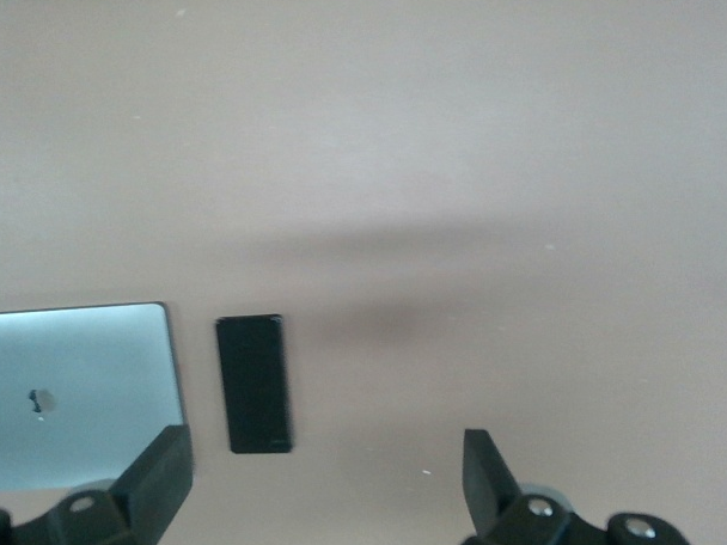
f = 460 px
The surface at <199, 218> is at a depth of 485 mm.
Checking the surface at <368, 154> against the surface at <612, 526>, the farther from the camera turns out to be the surface at <368, 154>.
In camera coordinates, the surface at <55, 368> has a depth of 518 mm.
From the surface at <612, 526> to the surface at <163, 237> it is 484 mm.
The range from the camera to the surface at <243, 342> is 499 mm.
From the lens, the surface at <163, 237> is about 491 mm away.
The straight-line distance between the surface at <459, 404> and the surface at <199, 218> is 345 mm.
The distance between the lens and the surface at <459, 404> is 508 mm.
